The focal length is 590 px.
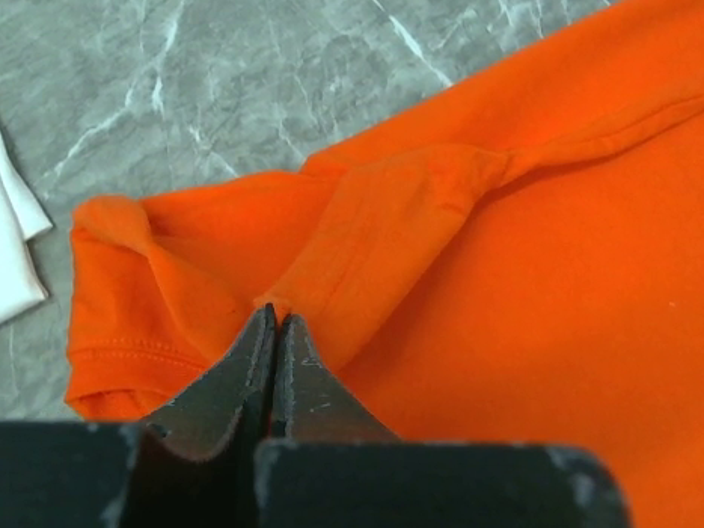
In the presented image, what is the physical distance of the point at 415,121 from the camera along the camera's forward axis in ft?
0.986

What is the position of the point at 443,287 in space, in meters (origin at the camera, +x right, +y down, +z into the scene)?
(0.044, 0.011, 0.289)

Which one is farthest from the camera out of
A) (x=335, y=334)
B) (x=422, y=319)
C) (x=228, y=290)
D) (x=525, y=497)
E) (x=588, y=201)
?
(x=588, y=201)

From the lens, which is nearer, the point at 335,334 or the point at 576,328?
the point at 335,334

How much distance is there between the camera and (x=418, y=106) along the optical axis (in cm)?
30.4

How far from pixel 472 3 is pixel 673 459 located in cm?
25.7

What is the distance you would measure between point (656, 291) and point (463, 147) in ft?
0.381

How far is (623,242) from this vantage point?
30.1 centimetres

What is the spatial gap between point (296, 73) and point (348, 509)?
0.319m

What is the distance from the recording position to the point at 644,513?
0.880 feet

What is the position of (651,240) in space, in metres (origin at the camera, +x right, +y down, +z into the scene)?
(0.148, -0.012, 0.302)

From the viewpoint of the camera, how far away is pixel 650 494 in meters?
0.269

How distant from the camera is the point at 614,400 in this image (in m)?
0.279

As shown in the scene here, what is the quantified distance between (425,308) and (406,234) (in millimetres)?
41

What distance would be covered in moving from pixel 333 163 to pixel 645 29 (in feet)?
0.613

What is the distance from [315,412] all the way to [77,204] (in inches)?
10.18

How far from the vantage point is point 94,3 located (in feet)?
1.094

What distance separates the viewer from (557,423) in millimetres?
275

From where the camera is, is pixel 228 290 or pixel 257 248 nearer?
pixel 228 290

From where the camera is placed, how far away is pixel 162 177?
11.96 inches

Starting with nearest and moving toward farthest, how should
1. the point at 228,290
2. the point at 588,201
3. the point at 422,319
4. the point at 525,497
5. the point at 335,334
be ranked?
1. the point at 525,497
2. the point at 335,334
3. the point at 228,290
4. the point at 422,319
5. the point at 588,201

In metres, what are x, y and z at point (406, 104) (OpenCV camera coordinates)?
(0.029, -0.086, 0.322)

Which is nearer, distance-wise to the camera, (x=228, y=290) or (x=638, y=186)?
(x=228, y=290)
